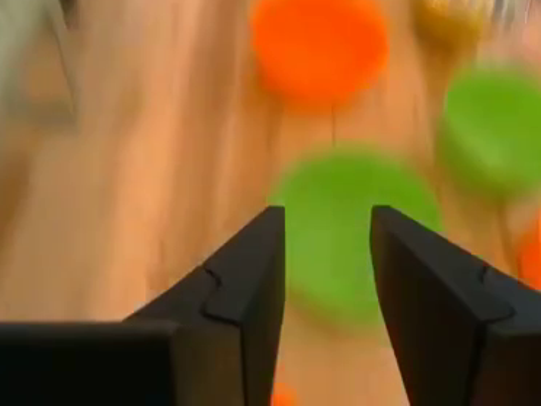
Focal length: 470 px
If the camera had to face away from the green mini bowl seen at (509, 131), which way would it rotate, right or left?
=> Left.
Would the green mini bowl seen at (509, 131) be on the left or right hand side of a person facing the camera head-on?
=> Left.
